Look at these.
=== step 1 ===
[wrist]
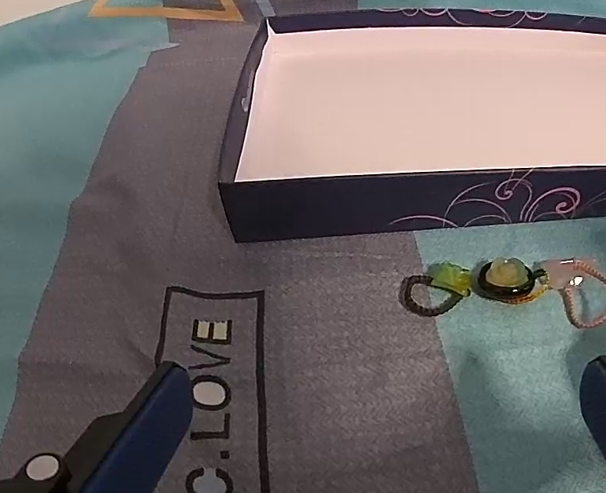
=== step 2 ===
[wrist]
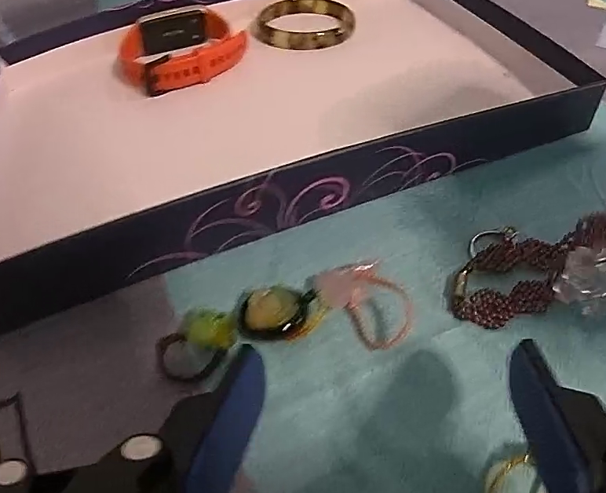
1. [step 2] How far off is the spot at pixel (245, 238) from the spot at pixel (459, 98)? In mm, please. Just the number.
139
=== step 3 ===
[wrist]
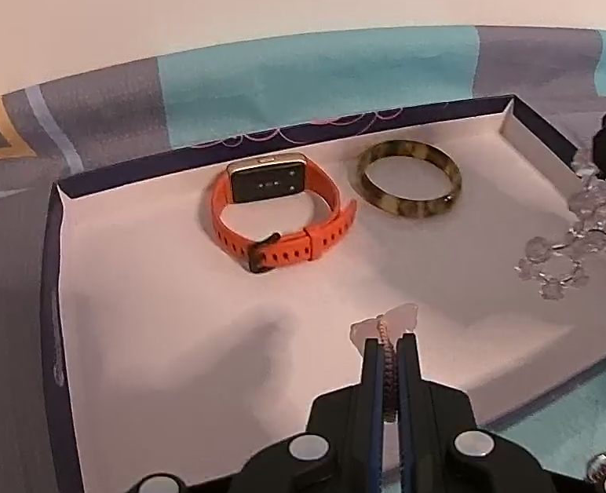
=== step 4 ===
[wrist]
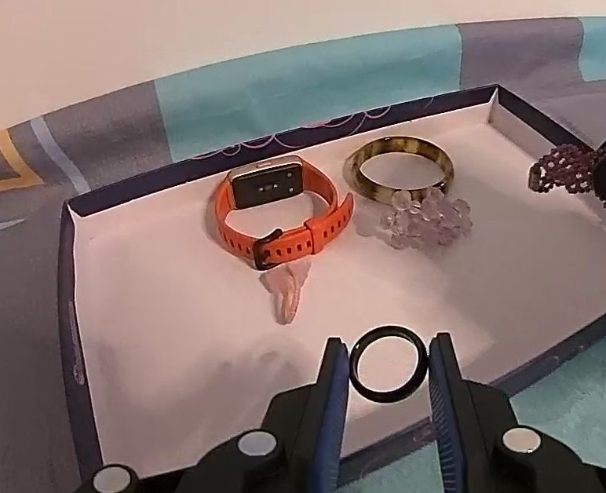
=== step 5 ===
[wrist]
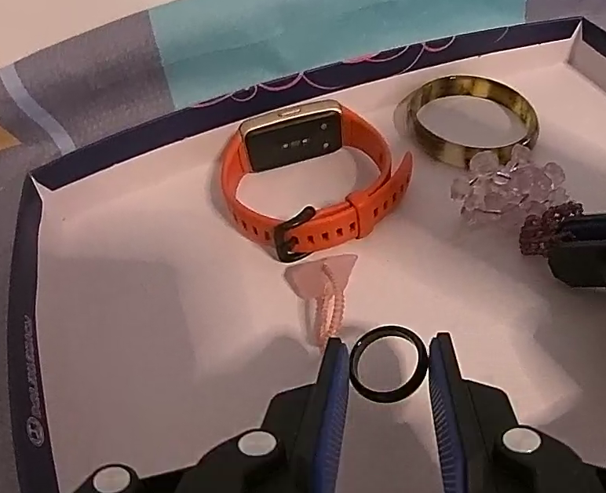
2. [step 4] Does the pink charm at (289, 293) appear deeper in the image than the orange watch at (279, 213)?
nope
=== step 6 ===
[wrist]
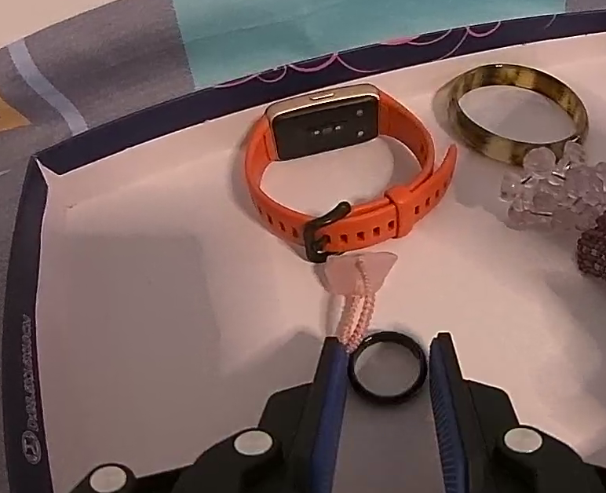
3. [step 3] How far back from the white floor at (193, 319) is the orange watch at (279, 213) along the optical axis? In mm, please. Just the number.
47
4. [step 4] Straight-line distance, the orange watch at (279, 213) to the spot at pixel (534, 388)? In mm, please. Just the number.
164
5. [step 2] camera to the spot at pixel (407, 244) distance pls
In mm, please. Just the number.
173
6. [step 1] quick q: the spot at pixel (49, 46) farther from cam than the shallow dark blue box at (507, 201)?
yep
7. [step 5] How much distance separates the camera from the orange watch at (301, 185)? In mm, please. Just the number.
198
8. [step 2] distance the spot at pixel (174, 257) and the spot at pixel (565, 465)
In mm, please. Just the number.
135
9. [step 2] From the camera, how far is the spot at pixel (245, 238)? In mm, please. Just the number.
173
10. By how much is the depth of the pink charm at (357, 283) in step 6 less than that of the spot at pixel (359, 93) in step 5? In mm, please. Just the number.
70
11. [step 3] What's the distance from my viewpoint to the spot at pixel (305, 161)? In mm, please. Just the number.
254
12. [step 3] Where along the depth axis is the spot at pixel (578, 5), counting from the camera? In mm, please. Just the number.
379
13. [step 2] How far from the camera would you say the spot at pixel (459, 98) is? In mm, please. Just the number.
233
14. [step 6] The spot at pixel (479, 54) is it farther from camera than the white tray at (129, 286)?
yep
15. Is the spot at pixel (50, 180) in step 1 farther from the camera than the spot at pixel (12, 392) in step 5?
yep
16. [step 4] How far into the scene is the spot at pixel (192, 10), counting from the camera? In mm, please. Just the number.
304
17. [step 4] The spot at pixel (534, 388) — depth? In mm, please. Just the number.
181
